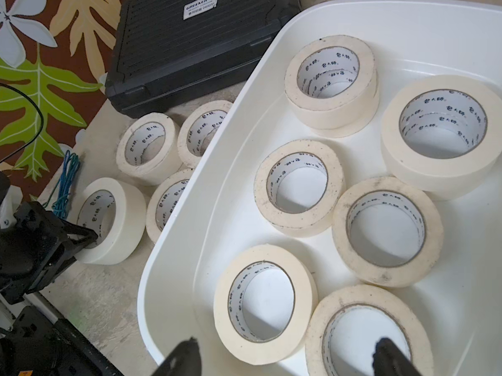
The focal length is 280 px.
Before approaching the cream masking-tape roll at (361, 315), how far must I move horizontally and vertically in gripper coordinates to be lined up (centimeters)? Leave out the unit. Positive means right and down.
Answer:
[8.4, 15.9]
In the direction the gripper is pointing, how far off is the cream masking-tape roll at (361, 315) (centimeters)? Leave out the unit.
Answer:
16.0
